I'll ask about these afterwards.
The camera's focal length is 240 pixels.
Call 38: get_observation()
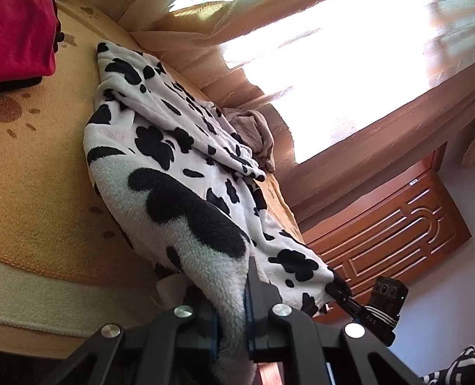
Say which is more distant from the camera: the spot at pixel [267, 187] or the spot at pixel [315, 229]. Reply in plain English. Comparing the spot at pixel [315, 229] and the spot at pixel [267, 187], the more distant object is the spot at pixel [315, 229].
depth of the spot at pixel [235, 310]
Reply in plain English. Measured from the camera, the spot at pixel [235, 310] is 8.1 cm away.
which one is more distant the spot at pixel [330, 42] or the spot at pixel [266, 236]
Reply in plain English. Of the spot at pixel [330, 42] and the spot at pixel [266, 236], the one farther from the camera is the spot at pixel [330, 42].
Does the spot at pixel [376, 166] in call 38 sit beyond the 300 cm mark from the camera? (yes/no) No
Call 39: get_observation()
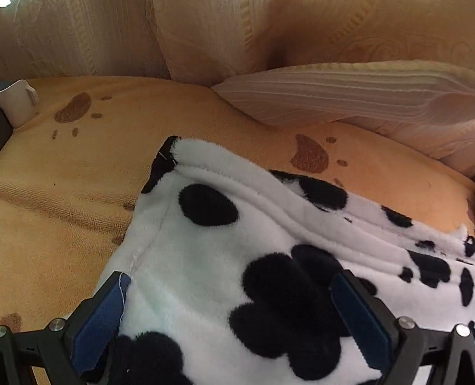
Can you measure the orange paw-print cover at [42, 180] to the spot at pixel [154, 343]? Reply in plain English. The real-world distance between the orange paw-print cover at [42, 180] and the spot at pixel [154, 343] is approximately 15.9 cm.
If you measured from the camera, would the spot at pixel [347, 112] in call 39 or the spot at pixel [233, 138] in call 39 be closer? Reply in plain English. Out of the spot at pixel [347, 112] in call 39 and the spot at pixel [233, 138] in call 39, closest to the camera is the spot at pixel [347, 112] in call 39.
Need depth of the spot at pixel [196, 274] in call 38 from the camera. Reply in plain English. The camera's distance to the spot at pixel [196, 274] in call 38 comes out to 9.0 cm.
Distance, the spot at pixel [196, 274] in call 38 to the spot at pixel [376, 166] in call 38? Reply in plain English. The estimated distance from the spot at pixel [376, 166] in call 38 to the spot at pixel [196, 274] in call 38 is 132.3 cm.
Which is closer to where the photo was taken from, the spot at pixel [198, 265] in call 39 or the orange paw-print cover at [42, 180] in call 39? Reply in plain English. Between the spot at pixel [198, 265] in call 39 and the orange paw-print cover at [42, 180] in call 39, the lens is nearest to the spot at pixel [198, 265] in call 39.
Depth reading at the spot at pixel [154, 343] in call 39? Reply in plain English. The camera is separated from the spot at pixel [154, 343] in call 39 by 7.9 cm.
